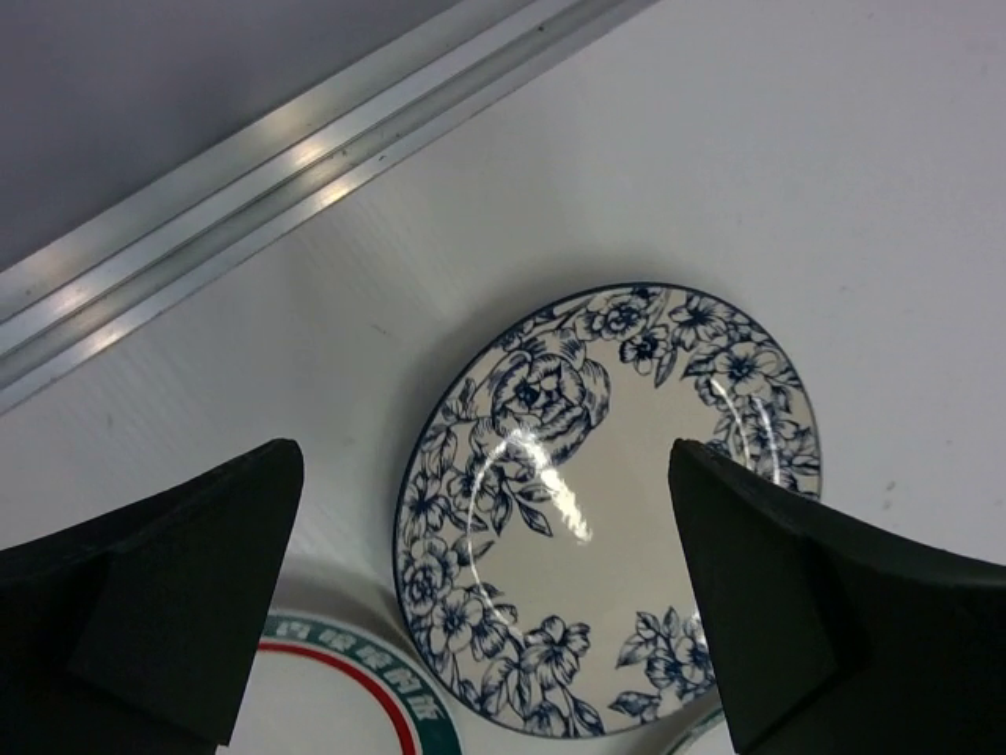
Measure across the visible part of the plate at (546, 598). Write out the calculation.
Physical size ≈ 21.4 cm
Edge pixels: (480, 715), (710, 296)
Size in the image = √((710 - 480)² + (715 - 296)²) = 478 px
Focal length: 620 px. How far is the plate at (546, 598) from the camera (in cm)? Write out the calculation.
Distance from the camera = focal length · physical size / size in the image = 620 · 21.4 / 478 = 27.8 cm
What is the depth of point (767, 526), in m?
0.10
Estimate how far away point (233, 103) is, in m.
0.22
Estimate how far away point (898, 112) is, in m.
0.32
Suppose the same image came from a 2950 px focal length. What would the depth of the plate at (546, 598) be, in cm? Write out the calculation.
Distance from the camera = focal length · physical size / size in the image = 2950 · 21.4 / 478 = 132.1 cm
